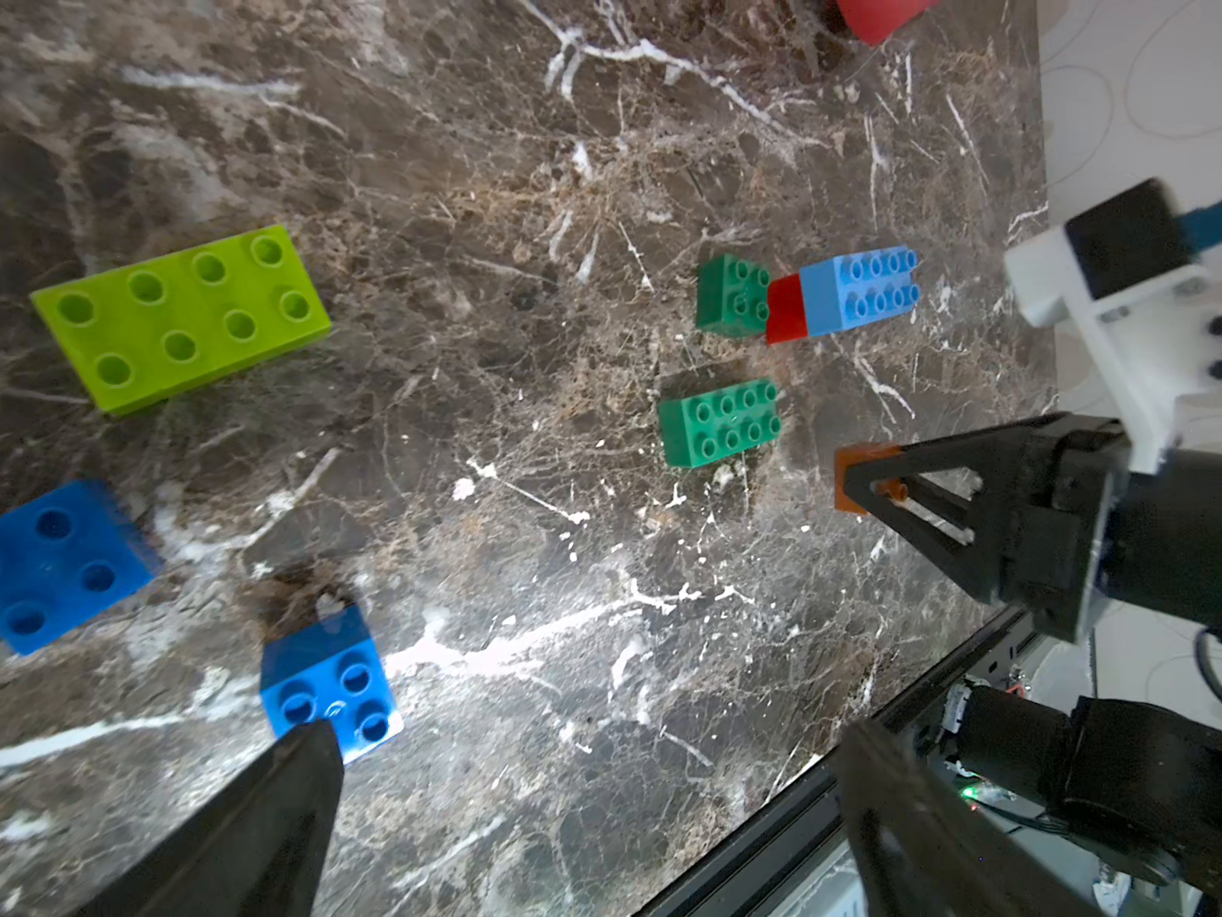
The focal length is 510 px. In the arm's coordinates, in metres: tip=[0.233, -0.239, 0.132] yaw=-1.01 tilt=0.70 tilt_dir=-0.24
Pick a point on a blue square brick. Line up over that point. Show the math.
Blue square brick: at (332, 682)
Spot straight below the gripper: (417, 595)
Offset right in the image ≈ -0.034 m
Offset up in the image ≈ -0.011 m
Image right, in the arm's axes = (cos(yaw), sin(yaw)) = (cos(-1.01), sin(-1.01)) = (0.532, -0.847)
Image up, in the arm's axes = (-sin(yaw), cos(yaw)) = (0.847, 0.532)
Move = offset right * image right + offset up * image up = -0.034 * (0.532, -0.847) + (-0.011) * (0.847, 0.532) = (-0.027, 0.023) m
New position = tip + move = (0.233, -0.239) + (-0.027, 0.023) = (0.206, -0.216) m
Length of the move = sqrt((-0.027)^2 + 0.023^2) = 0.035 m
Lined up already (within 0.02 m)? 0.035 >= 0.02, so no
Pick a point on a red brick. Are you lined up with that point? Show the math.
Red brick: at (787, 311)
Spot straight below the gripper: (417, 595)
Offset right in the image ≈ 0.186 m
Offset up in the image ≈ 0.123 m
Image right, in the arm's axes = (cos(yaw), sin(yaw)) = (cos(-1.01), sin(-1.01)) = (0.532, -0.847)
Image up, in the arm's axes = (-sin(yaw), cos(yaw)) = (0.847, 0.532)
Move = offset right * image right + offset up * image up = 0.186 * (0.532, -0.847) + 0.123 * (0.847, 0.532) = (0.203, -0.092) m
New position = tip + move = (0.233, -0.239) + (0.203, -0.092) = (0.436, -0.331) m
Length of the move = sqrt(0.203^2 + (-0.092)^2) = 0.223 m
Lined up (within 0.02 m)? 0.223 >= 0.02, so no
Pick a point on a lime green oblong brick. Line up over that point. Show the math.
Lime green oblong brick: at (180, 316)
Spot straight below the gripper: (417, 595)
Offset right in the image ≈ -0.071 m
Offset up in the image ≈ 0.088 m
Image right, in the arm's axes = (cos(yaw), sin(yaw)) = (cos(-1.01), sin(-1.01)) = (0.532, -0.847)
Image up, in the arm's axes = (-sin(yaw), cos(yaw)) = (0.847, 0.532)
Move = offset right * image right + offset up * image up = -0.071 * (0.532, -0.847) + 0.088 * (0.847, 0.532) = (0.037, 0.107) m
New position = tip + move = (0.233, -0.239) + (0.037, 0.107) = (0.270, -0.132) m
Length of the move = sqrt(0.037^2 + 0.107^2) = 0.113 m
Lined up already (within 0.02 m)? 0.113 >= 0.02, so no
